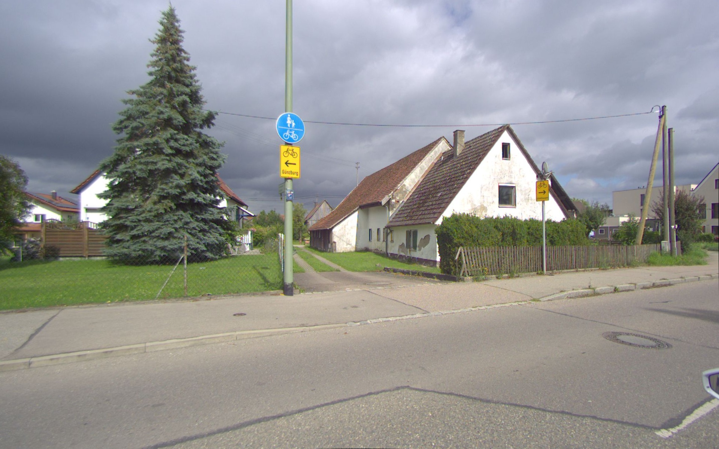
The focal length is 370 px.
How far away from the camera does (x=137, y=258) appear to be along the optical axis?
19.7 meters

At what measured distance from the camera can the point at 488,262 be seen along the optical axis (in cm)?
1069

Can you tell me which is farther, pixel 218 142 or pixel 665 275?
pixel 218 142

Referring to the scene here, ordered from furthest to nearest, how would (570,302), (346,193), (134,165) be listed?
(346,193) > (134,165) > (570,302)

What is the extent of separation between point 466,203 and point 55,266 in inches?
762

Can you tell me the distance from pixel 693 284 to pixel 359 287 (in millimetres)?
9298

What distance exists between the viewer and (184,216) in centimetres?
1760

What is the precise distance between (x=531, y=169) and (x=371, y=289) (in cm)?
1616

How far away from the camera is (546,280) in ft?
31.4

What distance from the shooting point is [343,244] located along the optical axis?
30.7m

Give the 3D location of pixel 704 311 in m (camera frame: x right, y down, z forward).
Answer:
(6.38, 1.52, 6.88)

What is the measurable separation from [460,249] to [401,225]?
1333 centimetres

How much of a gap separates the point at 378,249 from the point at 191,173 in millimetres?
14770

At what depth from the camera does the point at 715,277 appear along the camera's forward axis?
11532 mm

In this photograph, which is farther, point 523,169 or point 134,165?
point 523,169

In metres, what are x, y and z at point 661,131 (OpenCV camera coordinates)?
(16.58, -5.11, 20.45)

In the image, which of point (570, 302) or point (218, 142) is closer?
point (570, 302)

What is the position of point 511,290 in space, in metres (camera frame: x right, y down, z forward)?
(3.34, 1.38, 8.27)

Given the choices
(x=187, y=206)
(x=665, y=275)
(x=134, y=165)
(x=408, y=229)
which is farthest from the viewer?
(x=408, y=229)

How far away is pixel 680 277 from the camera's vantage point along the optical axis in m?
11.1

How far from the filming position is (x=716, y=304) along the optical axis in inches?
294

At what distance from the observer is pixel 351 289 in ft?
26.8

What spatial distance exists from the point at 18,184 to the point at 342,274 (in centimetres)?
1510
